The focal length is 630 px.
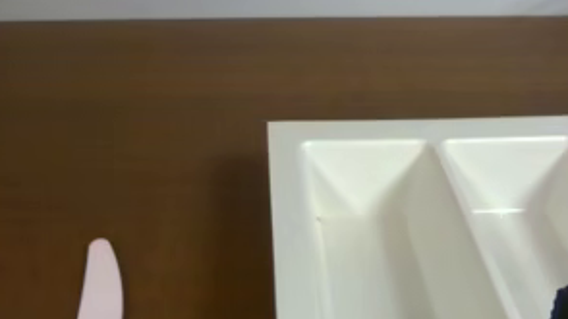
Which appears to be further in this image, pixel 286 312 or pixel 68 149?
pixel 68 149

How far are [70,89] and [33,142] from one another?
0.073 metres

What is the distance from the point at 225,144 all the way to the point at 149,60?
14.6cm

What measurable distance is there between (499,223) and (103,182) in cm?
24.1

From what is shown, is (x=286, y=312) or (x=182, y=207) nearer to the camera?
(x=286, y=312)

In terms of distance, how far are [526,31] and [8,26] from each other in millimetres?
495

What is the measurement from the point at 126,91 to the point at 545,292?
32.4 cm

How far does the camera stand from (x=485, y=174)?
36.7 cm

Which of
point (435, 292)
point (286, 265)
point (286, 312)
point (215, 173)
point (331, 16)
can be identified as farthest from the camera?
point (331, 16)

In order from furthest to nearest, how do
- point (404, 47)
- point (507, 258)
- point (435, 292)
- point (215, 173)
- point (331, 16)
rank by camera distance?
point (331, 16)
point (404, 47)
point (215, 173)
point (507, 258)
point (435, 292)

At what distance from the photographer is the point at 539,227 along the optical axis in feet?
1.215

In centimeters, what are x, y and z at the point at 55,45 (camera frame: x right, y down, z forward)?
(-20.9, -10.4, 55.5)

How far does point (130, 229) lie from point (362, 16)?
35.1 centimetres

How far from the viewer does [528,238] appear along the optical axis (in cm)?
36.4

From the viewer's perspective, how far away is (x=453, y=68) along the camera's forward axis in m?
0.525

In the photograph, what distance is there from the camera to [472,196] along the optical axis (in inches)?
14.69

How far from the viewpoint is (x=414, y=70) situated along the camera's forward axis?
1.709 feet

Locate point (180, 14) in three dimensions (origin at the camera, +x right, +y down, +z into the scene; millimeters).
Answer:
(-102, -142, 602)

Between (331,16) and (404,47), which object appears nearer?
(404,47)

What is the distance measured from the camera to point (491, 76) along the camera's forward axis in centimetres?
51.2

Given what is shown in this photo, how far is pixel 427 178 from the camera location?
34.9 centimetres

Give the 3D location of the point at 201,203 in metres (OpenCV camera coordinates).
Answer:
(-0.050, 0.026, 0.379)

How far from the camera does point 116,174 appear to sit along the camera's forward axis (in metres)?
0.401
